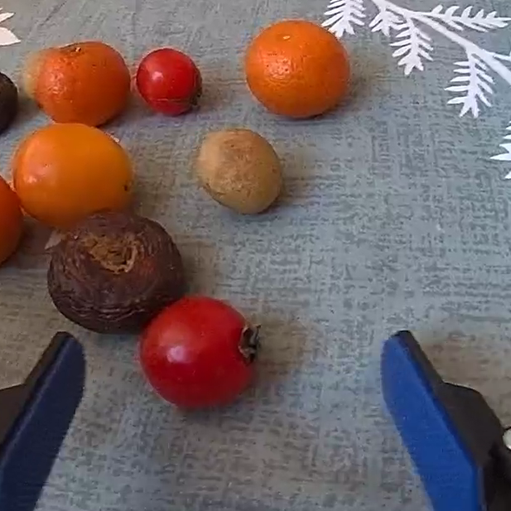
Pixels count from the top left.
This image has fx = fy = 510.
Flicking between left and right images of a stereo camera here, which would appear to jump more: the tomato near [200, 349] or the orange near [296, 65]?
the tomato

From the camera's view, can you rule out the orange near [296, 65] being to the right of the tomato near [200, 349]?
no

If I want to set a napkin beside the orange near [296, 65] on the side facing the tomato near [200, 349], which side of the orange near [296, 65] is that in the image, right or left?
left

With only the camera's flash as light, would the orange near [296, 65] receive less flash light than the tomato near [200, 349]?
yes

